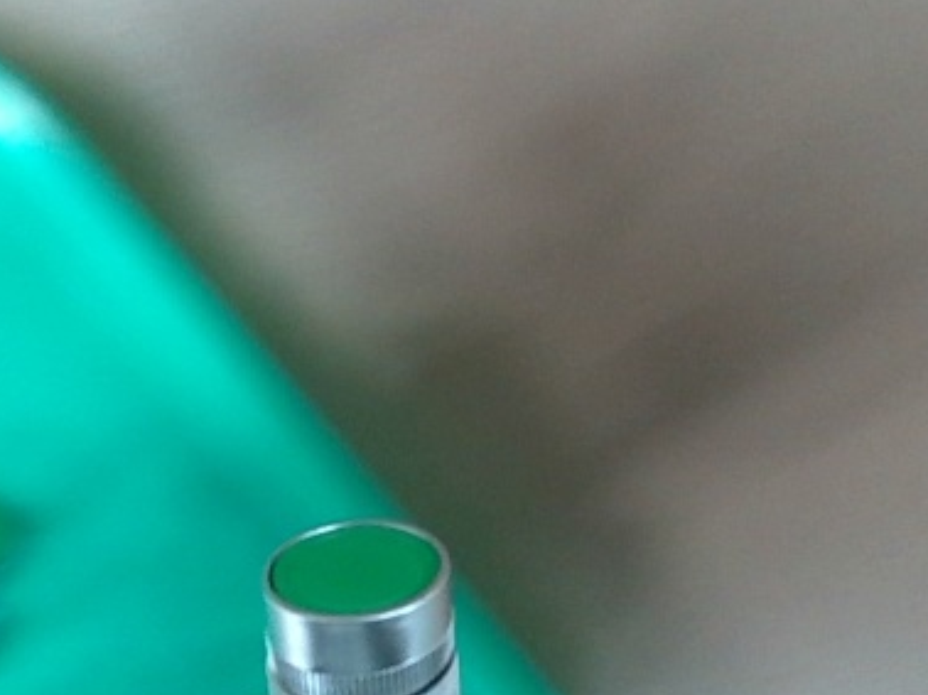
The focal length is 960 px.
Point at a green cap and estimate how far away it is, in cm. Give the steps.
Position in the image: (357, 570)
Endpoints: (271, 569), (438, 569)
Size in the image = 438 − 271 = 167 px
True size ≈ 2.4 cm
Depth = focal length × true size / size in the image = 960 × 2.4 / 167 = 13.8 cm
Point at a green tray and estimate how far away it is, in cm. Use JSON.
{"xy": [3, 364], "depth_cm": 20.2}
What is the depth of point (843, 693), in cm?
25.7
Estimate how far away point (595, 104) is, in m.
0.185
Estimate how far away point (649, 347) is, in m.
0.209
